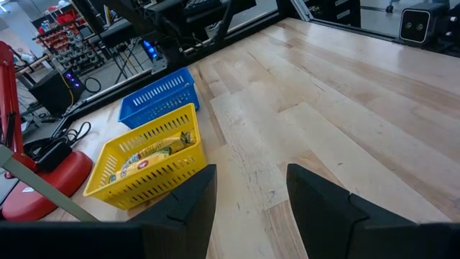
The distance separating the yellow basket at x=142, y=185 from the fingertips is 22.0 centimetres.
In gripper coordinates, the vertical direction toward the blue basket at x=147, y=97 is down.
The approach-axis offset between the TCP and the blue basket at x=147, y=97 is 40.1 centimetres.
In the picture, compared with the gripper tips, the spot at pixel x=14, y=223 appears lower.
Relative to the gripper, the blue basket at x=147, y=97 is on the left.
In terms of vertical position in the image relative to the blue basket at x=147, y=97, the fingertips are further down.
